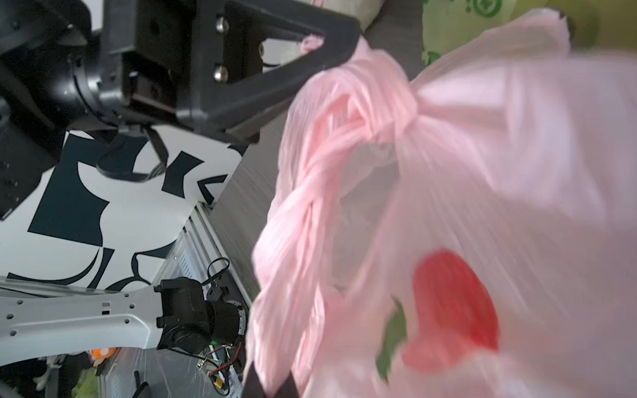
[INFO] estimated 3D distance, pixel 282,363 to pixel 611,31: 24.2 cm
[INFO] pixel 282,363 or pixel 168,269 in front: pixel 282,363
[INFO] estimated 3D distance, pixel 14,254 to pixel 168,269: 29.5 cm
[INFO] estimated depth of pixel 14,254: 52.3 cm
